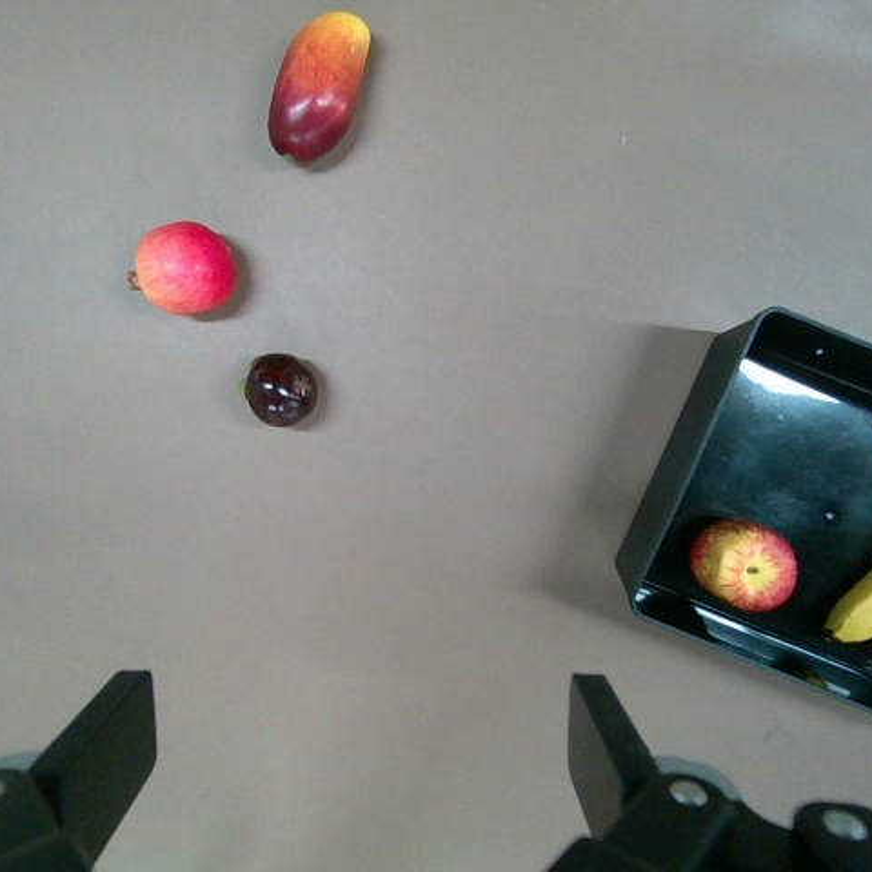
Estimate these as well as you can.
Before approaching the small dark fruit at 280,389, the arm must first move 3.6 inches left and 2.8 inches up.
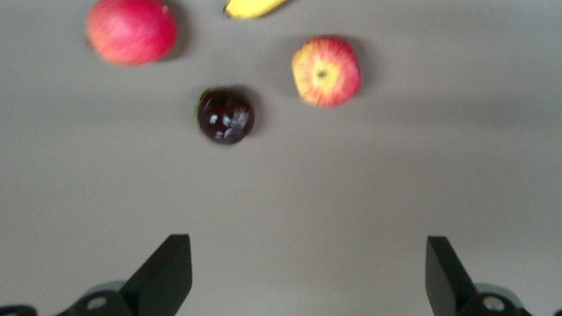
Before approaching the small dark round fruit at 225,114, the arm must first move 3.9 inches left and 1.3 inches up.
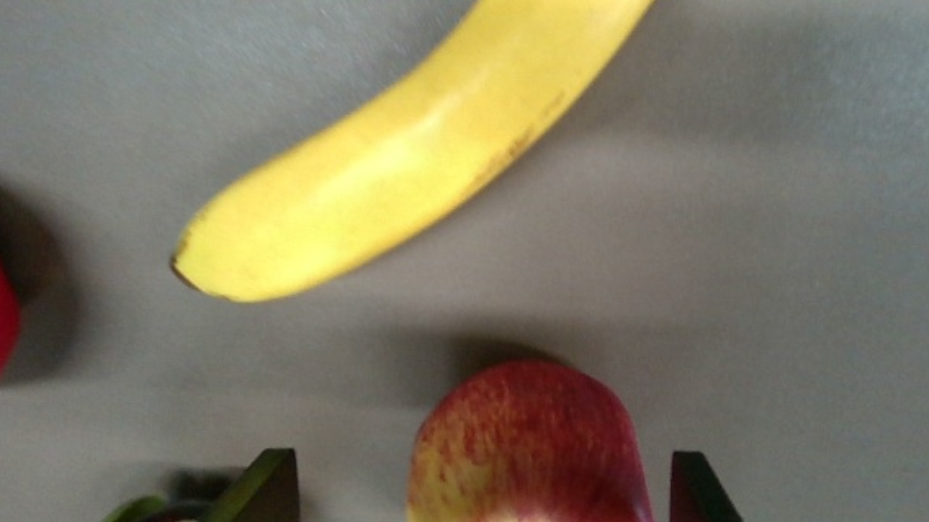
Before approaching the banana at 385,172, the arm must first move 0.9 inches left and 3.2 inches up.
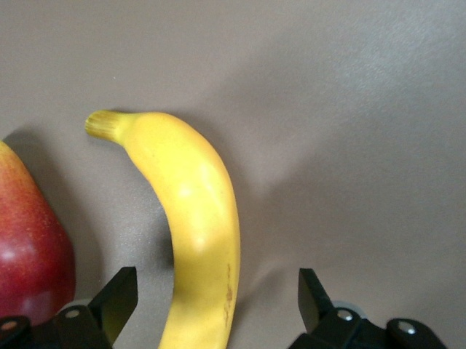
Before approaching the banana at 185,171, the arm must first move 0.5 inches left and 2.7 inches up.
